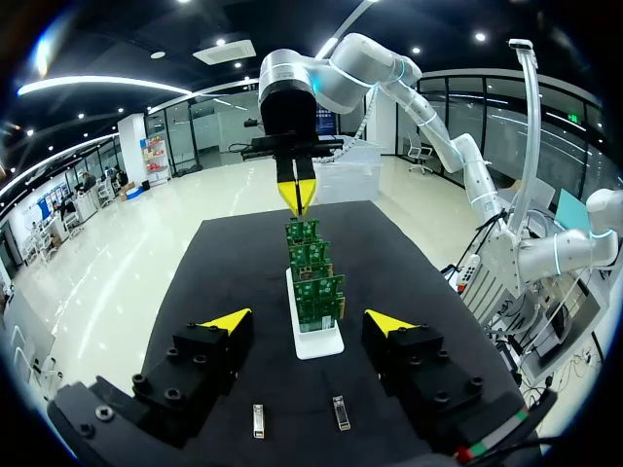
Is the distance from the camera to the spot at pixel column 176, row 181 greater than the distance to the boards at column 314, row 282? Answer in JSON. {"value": true}
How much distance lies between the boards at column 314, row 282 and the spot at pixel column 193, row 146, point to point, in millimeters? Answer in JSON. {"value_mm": 6046}
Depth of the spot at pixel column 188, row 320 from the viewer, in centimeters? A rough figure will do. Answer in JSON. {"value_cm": 35}
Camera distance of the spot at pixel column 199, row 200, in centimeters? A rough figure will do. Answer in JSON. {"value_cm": 308}
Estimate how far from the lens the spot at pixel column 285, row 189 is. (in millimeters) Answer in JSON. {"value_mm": 227}
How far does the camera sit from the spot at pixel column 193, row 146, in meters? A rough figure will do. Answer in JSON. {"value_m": 4.58}
